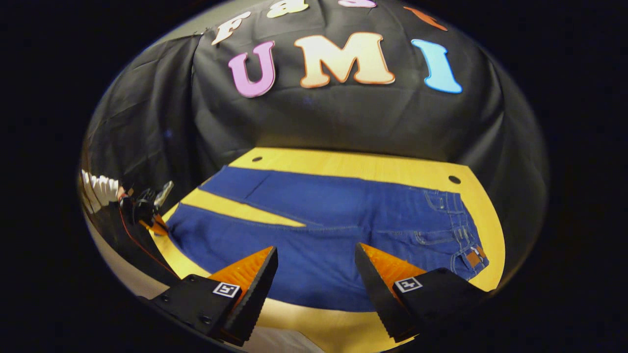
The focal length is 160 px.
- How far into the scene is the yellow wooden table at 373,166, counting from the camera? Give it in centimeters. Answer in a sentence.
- From where the picture was taken, the yellow wooden table at 373,166 is about 49.4 centimeters away.
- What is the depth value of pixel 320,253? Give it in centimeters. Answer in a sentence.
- Pixel 320,253 is at a depth of 25.5 centimeters.
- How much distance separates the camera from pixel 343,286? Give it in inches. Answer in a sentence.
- In camera coordinates, pixel 343,286 has a depth of 7.6 inches.
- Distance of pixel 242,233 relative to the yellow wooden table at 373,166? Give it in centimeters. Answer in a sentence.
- The yellow wooden table at 373,166 and pixel 242,233 are 44.3 centimeters apart.
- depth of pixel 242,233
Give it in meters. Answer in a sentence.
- Measured from the camera, pixel 242,233 is 0.311 meters away.
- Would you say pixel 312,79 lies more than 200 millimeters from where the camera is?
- Yes.
